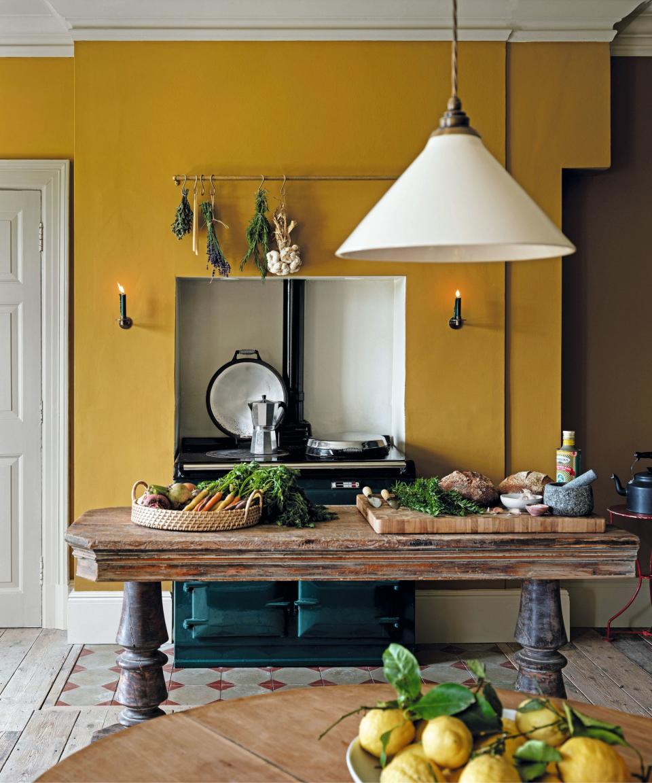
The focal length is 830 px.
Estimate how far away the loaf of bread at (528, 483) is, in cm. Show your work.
Opposite edges: (502, 480), (552, 481)
True span ≈ 19.4 cm
Span in the image = √((552 - 502)² + (481 - 480)²) = 50 px
Depth = focal length × true span / span in the image = 830 × 19.4 / 50 = 322.0 cm
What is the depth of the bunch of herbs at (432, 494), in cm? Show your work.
Opposite edges: (400, 506), (478, 505)
True span ≈ 26.8 cm
Span in the image = √((478 - 400)² + (506 - 505)²) = 78 px
Depth = focal length × true span / span in the image = 830 × 26.8 / 78 = 285.2 cm
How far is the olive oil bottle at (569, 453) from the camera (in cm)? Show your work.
Opposite edges: (567, 430), (567, 483)
True span ≈ 18.6 cm
Span in the image = 483 - 430 = 53 px
Depth = focal length × true span / span in the image = 830 × 18.6 / 53 = 291.3 cm
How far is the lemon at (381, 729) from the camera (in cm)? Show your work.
Opposite edges: (357, 733), (414, 733)
True span ≈ 8.6 cm
Span in the image = 414 - 357 = 57 px
Depth = focal length × true span / span in the image = 830 × 8.6 / 57 = 125.2 cm
